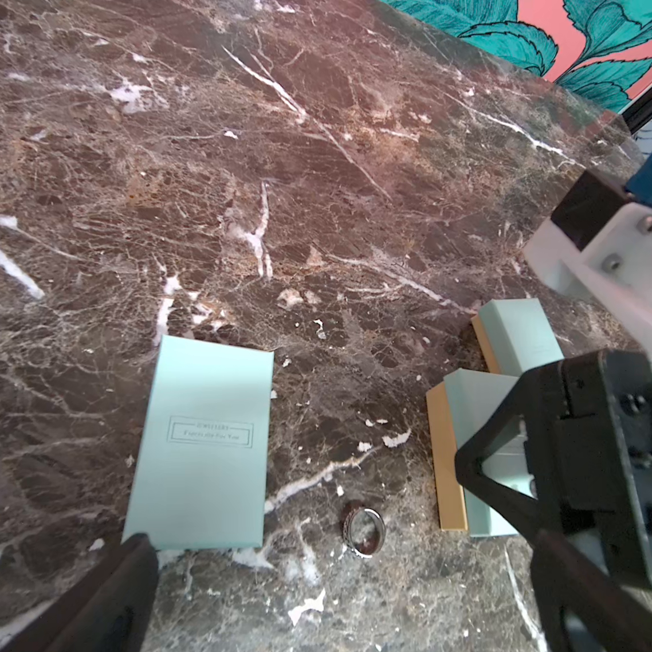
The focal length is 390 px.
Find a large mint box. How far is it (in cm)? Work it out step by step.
Pixel: (199, 483)
Endpoints: (141, 439), (266, 458)
Apparent size = √((266 - 141)² + (458 - 439)²) = 126 px
Real size ≈ 5.0 cm
Distance from the camera = focal length × real size / apparent size = 390 × 5.0 / 126 = 15.5 cm
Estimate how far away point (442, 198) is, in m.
0.346
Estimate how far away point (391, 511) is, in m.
0.213
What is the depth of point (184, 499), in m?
0.150
